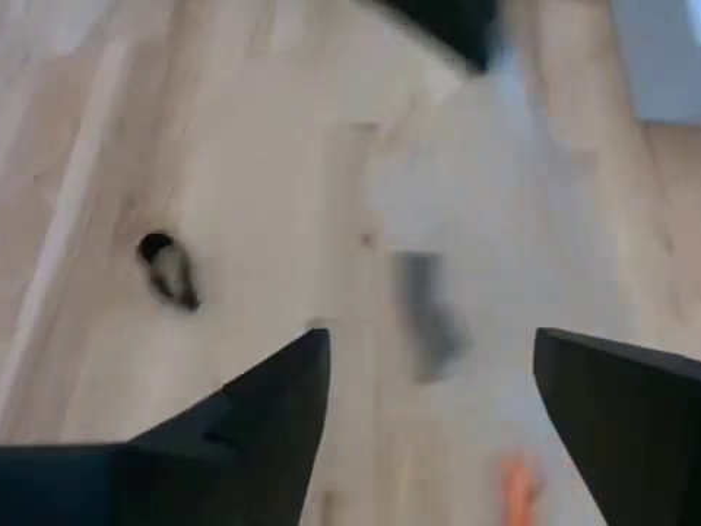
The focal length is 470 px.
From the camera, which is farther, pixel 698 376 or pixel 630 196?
pixel 630 196

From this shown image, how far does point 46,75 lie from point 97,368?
0.802ft

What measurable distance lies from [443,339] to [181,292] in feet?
0.556

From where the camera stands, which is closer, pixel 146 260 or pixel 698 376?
pixel 698 376

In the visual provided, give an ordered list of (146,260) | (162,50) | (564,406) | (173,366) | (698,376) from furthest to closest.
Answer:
(162,50) > (146,260) > (173,366) > (564,406) > (698,376)

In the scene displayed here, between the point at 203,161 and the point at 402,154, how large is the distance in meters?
0.146

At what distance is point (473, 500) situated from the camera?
10.36 inches

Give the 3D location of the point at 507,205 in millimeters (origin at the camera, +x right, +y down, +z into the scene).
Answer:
(114, -42, 337)

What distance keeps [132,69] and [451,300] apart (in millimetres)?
310

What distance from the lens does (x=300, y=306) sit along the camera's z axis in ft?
1.018

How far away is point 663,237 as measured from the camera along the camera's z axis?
12.83 inches

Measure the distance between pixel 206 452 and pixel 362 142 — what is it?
0.325 metres

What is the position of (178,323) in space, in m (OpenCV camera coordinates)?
(-0.107, 0.038, 0.307)

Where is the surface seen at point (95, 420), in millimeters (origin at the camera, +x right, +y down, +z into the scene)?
(-148, 91, 285)

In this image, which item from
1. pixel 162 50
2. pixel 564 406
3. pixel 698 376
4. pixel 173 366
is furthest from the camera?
pixel 162 50

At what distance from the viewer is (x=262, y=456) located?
0.063 meters

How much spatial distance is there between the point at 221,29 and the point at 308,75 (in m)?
0.089

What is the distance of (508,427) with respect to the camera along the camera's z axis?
0.911 ft

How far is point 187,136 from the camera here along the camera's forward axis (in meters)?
0.363

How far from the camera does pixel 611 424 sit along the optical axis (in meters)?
0.076

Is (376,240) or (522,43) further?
(522,43)

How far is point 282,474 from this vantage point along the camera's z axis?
0.072 meters

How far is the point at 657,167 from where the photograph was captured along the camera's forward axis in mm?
349
